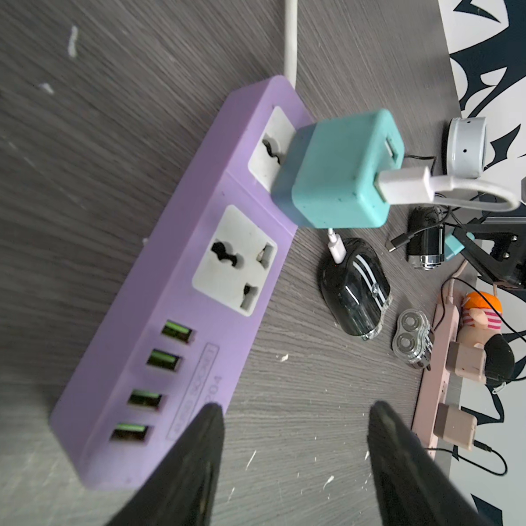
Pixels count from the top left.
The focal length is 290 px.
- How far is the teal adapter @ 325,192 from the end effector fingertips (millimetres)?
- Approx. 75 mm
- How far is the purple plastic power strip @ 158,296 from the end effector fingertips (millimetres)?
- Approx. 57 mm
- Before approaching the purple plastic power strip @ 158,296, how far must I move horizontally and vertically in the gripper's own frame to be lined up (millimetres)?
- 43 mm to the left, 33 mm up
